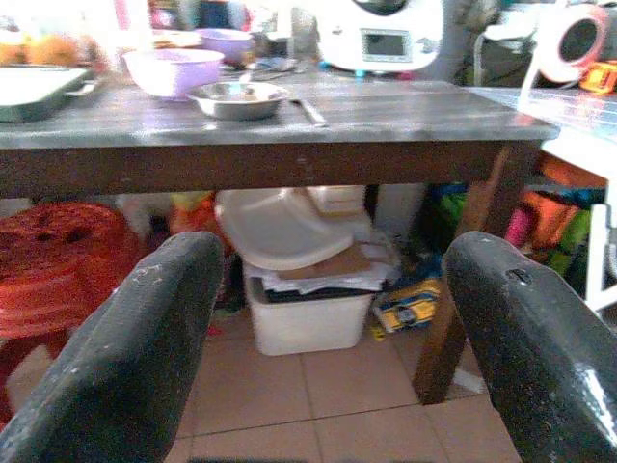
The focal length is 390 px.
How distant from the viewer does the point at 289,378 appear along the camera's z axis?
1.00 metres

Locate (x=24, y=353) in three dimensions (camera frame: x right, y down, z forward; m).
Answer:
(-0.654, 0.280, 0.884)

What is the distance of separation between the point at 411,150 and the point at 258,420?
70.8 cm

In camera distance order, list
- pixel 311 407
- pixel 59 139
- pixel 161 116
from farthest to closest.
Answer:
pixel 311 407 → pixel 161 116 → pixel 59 139

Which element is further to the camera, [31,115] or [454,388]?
[454,388]

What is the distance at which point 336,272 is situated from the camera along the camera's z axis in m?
0.96

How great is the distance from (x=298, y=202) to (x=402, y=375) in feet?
1.85

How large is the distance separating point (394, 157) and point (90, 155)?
397 millimetres

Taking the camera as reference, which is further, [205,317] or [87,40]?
[87,40]

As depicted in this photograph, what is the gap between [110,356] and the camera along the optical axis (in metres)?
0.06

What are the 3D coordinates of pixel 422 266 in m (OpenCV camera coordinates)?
(0.298, 0.096, 1.041)

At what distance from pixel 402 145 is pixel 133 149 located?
13.91 inches

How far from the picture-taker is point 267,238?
3.338 ft

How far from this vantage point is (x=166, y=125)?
1.605ft

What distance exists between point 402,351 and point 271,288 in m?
0.43

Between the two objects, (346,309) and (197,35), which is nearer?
(197,35)

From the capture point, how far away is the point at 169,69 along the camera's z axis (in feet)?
1.74

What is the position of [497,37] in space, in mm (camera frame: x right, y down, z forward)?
(437, -453, 904)

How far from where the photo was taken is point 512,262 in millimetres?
78

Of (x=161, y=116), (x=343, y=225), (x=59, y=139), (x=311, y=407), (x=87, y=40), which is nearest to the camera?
(x=59, y=139)

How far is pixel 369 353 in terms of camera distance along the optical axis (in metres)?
1.08

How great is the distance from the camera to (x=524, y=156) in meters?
0.59

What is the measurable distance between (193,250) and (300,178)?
0.48 m
